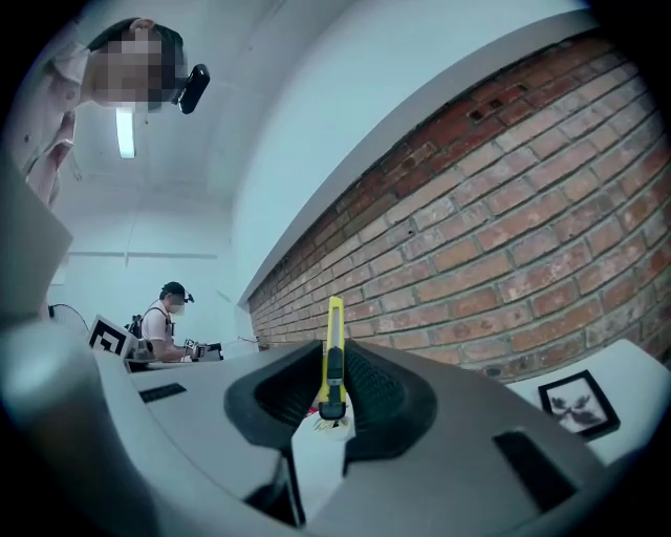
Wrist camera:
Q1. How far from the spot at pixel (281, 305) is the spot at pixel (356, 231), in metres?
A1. 0.760

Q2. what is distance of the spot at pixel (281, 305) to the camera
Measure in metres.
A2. 1.017

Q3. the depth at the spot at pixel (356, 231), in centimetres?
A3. 54.5

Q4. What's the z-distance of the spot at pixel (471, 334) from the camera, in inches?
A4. 11.1

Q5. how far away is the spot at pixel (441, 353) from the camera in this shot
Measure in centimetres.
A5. 32.8

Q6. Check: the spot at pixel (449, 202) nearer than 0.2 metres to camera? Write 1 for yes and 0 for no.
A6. 0

